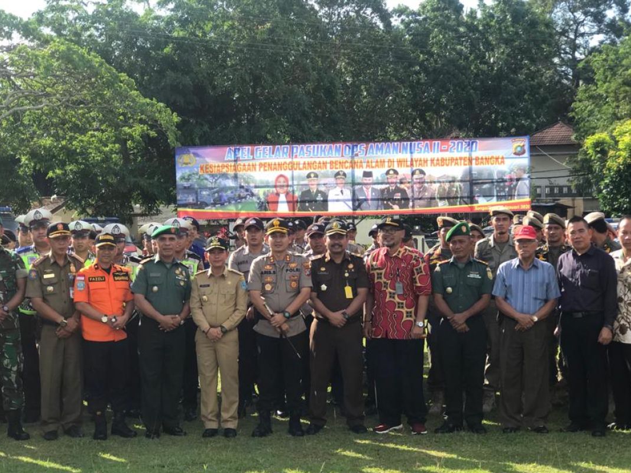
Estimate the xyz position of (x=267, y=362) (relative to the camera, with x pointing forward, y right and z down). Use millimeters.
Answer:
(6741, -429, 1125)

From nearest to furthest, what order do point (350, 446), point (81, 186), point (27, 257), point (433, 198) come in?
1. point (350, 446)
2. point (27, 257)
3. point (433, 198)
4. point (81, 186)

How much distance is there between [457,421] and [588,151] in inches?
848

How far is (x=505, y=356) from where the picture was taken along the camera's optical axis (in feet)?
21.3

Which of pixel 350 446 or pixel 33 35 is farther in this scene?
pixel 33 35

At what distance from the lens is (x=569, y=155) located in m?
38.6

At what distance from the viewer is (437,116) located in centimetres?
4007

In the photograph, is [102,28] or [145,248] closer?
[145,248]

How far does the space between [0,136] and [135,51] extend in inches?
274

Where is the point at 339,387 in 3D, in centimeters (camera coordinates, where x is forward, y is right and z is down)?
(758, 24, 152)

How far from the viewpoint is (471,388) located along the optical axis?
6505mm

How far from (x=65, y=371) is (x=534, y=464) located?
4015 mm

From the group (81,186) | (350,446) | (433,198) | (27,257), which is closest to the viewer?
(350,446)

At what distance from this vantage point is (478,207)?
18898mm

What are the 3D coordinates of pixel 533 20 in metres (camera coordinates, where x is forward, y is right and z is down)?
(39.87, 11.61, -11.50)

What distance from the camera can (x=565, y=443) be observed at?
20.0ft

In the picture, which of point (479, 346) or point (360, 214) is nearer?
point (479, 346)

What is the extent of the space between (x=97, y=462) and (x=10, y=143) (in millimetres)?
19978

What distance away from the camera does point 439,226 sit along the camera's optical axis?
8.12 meters

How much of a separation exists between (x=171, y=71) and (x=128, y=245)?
16.1 metres

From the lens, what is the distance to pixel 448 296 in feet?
21.4

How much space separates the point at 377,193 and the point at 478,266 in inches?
507

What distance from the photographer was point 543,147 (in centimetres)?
4037
